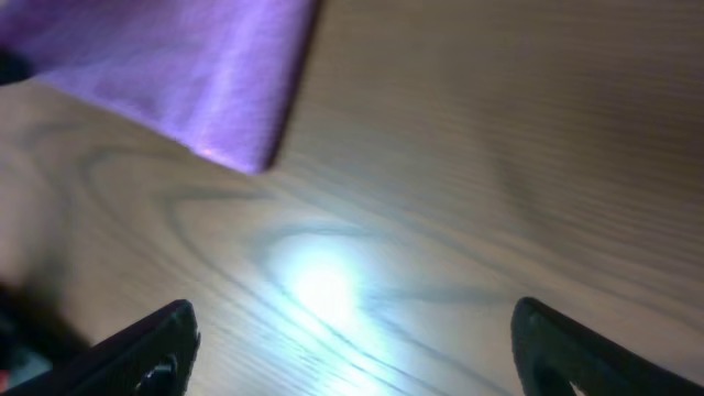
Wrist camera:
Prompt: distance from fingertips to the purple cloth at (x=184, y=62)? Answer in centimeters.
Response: 28.0

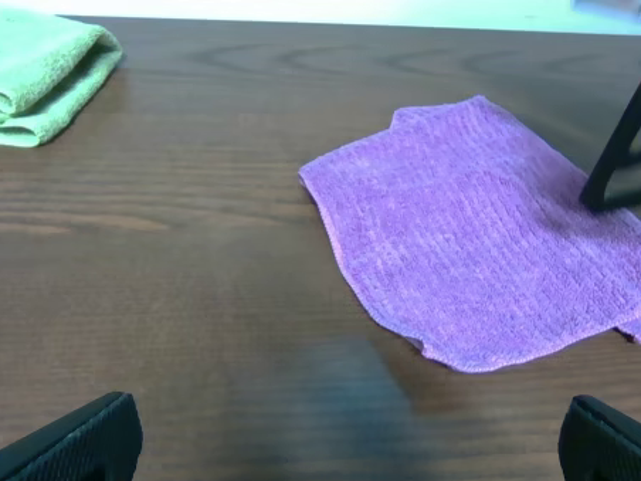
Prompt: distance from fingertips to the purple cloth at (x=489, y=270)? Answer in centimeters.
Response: 23.0

